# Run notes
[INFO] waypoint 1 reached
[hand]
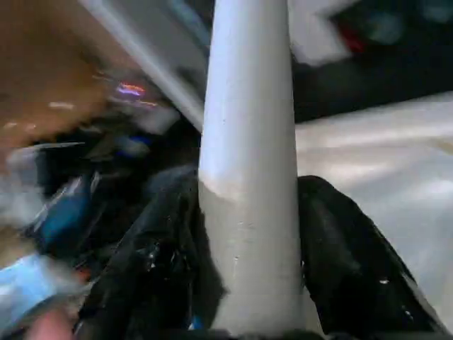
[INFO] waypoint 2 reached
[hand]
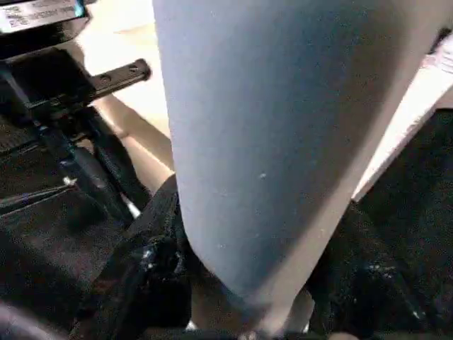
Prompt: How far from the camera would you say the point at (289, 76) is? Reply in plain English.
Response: I'd say 4.0cm.

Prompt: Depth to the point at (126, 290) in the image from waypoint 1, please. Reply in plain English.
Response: The point at (126, 290) in the image from waypoint 1 sits about 6.3cm away.

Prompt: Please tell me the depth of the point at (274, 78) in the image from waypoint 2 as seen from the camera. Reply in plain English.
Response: It's about 4.0cm away.

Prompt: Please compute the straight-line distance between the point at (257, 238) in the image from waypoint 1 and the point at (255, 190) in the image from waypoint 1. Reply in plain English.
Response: About 1.5cm apart.

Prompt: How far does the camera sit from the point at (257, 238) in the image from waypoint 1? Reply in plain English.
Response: The point at (257, 238) in the image from waypoint 1 sits about 8.1cm away.

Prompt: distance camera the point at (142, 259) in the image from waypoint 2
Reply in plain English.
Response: That's 6.5cm.

